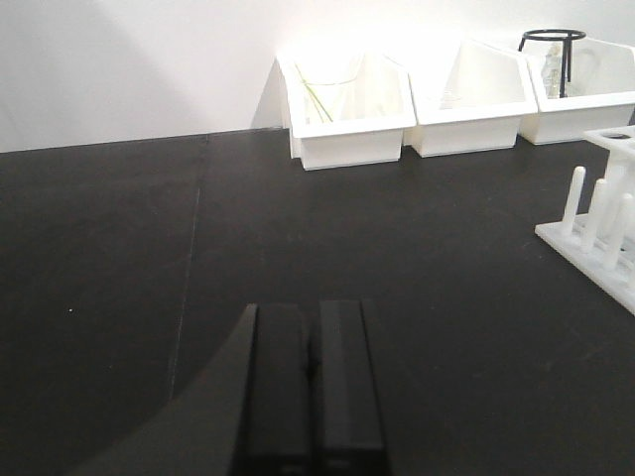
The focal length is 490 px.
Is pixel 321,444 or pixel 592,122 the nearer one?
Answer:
pixel 321,444
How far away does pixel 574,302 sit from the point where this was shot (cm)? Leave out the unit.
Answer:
38.2
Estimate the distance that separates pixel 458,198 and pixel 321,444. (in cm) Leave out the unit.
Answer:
50.8
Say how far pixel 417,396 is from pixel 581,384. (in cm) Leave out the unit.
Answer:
28.9
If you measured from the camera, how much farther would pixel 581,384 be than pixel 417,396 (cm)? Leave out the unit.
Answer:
23.1
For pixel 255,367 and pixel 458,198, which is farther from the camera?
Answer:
pixel 458,198
